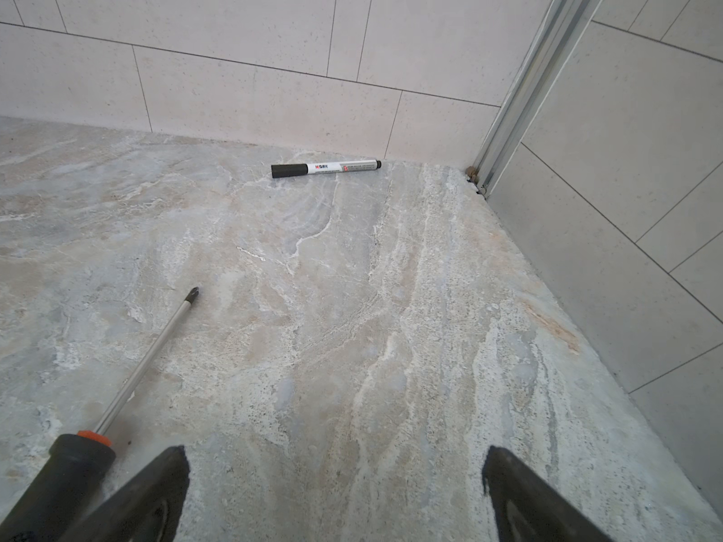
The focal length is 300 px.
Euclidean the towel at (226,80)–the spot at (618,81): Towel not visible
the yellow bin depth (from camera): Not visible
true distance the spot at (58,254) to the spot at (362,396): 9.9 in
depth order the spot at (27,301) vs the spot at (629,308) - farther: The spot at (629,308)
